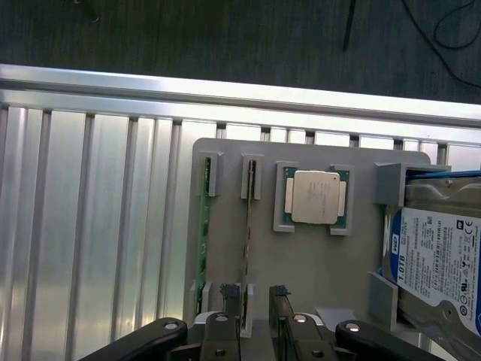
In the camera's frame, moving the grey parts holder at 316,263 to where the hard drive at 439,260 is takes 5.6 centimetres to the right, 2.2 centimetres up and 7.6 centimetres back.
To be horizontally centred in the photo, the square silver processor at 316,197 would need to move left.
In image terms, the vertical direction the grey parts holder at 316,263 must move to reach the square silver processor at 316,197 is up.
